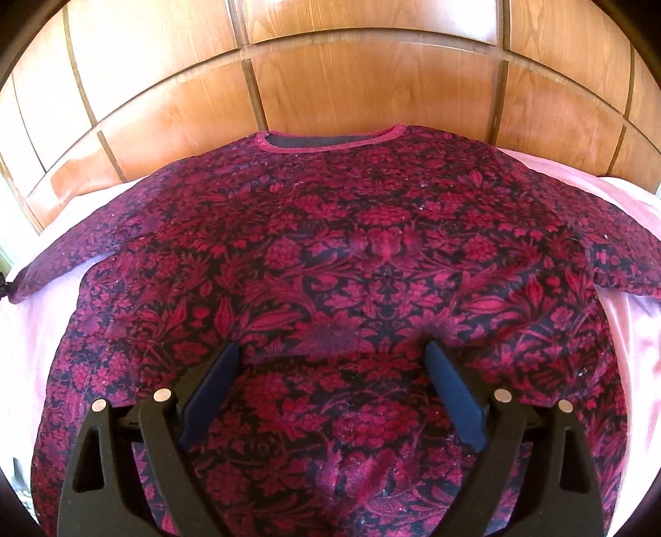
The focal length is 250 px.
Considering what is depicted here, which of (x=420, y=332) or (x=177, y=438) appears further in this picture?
(x=420, y=332)

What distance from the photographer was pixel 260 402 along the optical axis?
102mm

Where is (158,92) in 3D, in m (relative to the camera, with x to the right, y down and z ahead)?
(-0.312, -0.330, 0.289)

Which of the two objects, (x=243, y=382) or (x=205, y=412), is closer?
(x=205, y=412)

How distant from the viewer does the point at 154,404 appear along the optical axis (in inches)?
2.38

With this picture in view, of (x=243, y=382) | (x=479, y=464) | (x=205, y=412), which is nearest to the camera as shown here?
(x=479, y=464)

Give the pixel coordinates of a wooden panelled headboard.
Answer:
(351,79)

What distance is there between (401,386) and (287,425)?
52 mm

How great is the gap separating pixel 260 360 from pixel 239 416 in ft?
0.10

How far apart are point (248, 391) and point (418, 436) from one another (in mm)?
77

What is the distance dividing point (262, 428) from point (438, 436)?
0.07 meters

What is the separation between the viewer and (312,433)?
0.09 m

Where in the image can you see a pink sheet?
[628, 331]

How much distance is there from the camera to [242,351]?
12.1 cm

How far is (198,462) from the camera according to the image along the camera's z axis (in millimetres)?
78

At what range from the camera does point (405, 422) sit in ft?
0.30

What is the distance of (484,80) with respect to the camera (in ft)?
0.83

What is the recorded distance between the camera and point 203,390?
0.248ft

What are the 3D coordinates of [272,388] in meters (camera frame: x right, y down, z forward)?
(-0.027, 0.051, 0.107)
